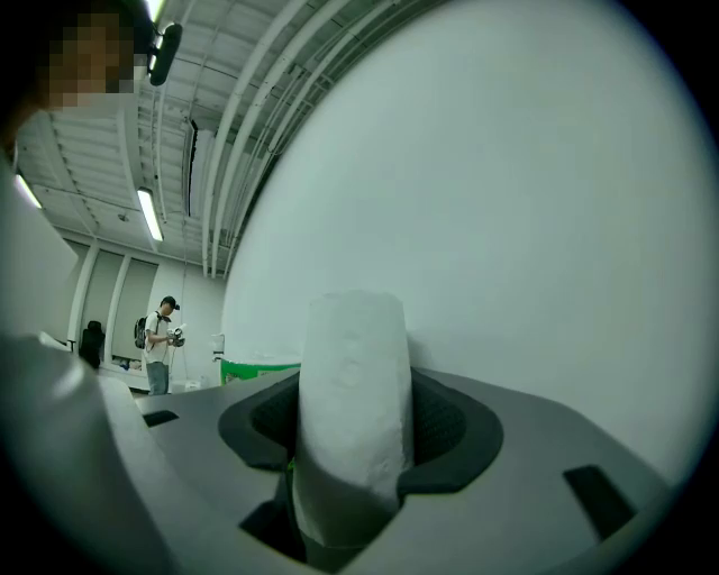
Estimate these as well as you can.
What distance separates the spot at column 465, row 236 from the spot at column 267, row 139? Use a full sentence. In the real scene, the spot at column 465, row 236 and the spot at column 267, row 139 are separated by 65.0 inches, point to point.
distance camera the spot at column 267, row 139
Use a full sentence. The estimated depth of the spot at column 267, row 139 from the camera is 39.7 inches.
How far is the spot at column 230, row 253 from me, looking through this camera? Use a full sentence. The spot at column 230, row 253 is at a depth of 90.0 inches.
Range to the spot at column 260, row 145? Use a full sentence. Looking through the camera, the spot at column 260, row 145 is about 40.8 inches away.
Does the spot at column 465, row 236 lie beyond 4.3 inches of the camera? Reply YES or NO. NO.
Please report the distance between the lens and the spot at column 425, row 352. Use a full sentence. From the lens, the spot at column 425, row 352 is about 3.5 inches away.
